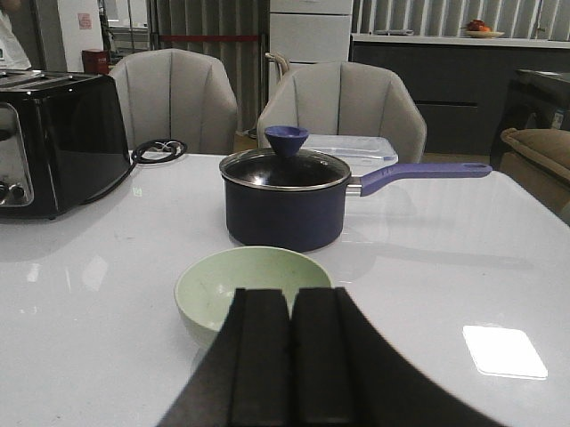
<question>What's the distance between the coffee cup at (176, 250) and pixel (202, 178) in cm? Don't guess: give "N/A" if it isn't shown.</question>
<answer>N/A</answer>
